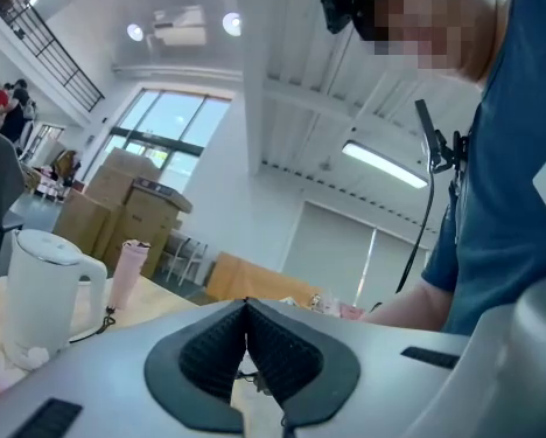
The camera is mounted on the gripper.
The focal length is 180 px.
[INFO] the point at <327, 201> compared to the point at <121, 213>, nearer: The point at <121, 213>.
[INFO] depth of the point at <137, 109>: 368 cm.
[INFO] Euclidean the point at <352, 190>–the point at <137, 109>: 619 cm.
